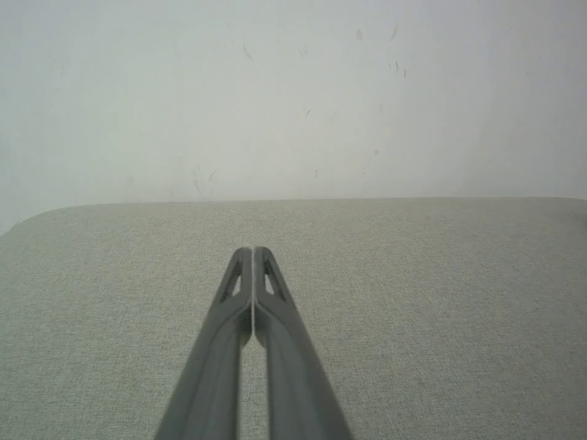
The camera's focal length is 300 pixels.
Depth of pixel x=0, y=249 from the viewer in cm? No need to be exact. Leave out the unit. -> 37
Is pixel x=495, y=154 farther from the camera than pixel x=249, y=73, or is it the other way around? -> pixel x=495, y=154
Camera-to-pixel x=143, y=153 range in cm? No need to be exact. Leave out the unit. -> 60
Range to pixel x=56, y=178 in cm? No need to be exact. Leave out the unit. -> 60
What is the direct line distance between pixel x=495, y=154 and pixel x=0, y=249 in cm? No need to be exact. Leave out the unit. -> 94
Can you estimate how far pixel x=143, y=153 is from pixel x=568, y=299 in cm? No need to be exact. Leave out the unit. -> 68
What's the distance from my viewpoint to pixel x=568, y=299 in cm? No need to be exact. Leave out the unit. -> 30
